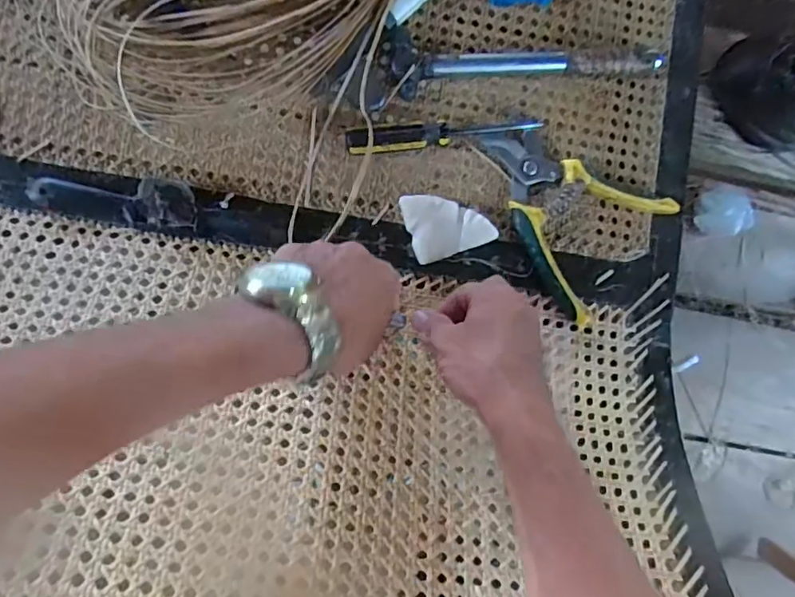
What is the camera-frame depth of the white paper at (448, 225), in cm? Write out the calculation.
Edges: (405, 229), (497, 229)
True size parallel to the image plane ~ 7.8 cm
Size in pixels = 497 - 405 = 92 px
Focal length ~ 540 px
Distance = focal length * true size / size in pixels = 540 * 7.8 / 92 = 45.8 cm
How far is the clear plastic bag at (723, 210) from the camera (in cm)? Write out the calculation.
Edges: (693, 211), (754, 211)
True size parallel to the image plane ~ 14.4 cm
Size in pixels = 754 - 693 = 61 px
Distance = focal length * true size / size in pixels = 540 * 14.4 / 61 = 127.5 cm
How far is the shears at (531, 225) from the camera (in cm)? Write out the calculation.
Edges: (476, 136), (587, 325)
True size parallel to the image plane ~ 19.1 cm
Size in pixels = sqrt((587 - 476)**2 + (325 - 136)**2) = 219 px
Distance = focal length * true size / size in pixels = 540 * 19.1 / 219 = 47.1 cm
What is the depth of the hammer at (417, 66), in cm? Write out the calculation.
Edges: (332, 92), (655, 49)
True size parallel to the image plane ~ 29.0 cm
Size in pixels = sqrt((655 - 332)**2 + (92 - 49)**2) = 326 px
Distance = focal length * true size / size in pixels = 540 * 29.0 / 326 = 48.0 cm
